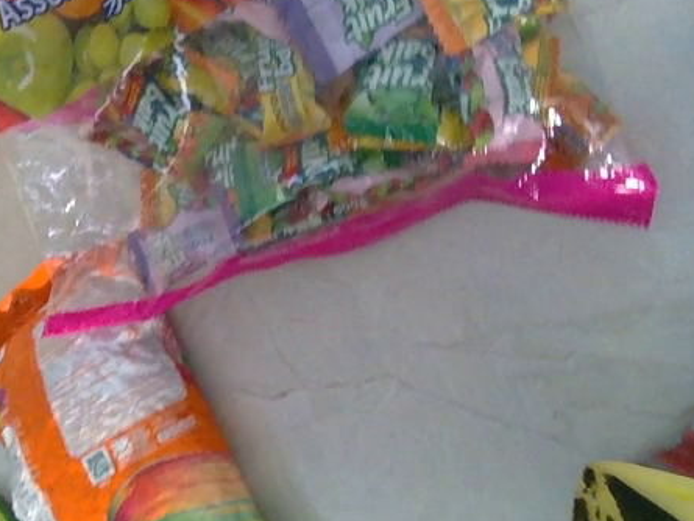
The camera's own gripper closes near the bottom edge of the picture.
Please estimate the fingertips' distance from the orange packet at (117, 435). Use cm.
16.2

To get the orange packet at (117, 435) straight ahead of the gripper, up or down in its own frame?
down

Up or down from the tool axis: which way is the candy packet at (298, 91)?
up

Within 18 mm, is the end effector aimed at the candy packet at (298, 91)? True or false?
false

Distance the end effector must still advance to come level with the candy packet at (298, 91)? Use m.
0.119

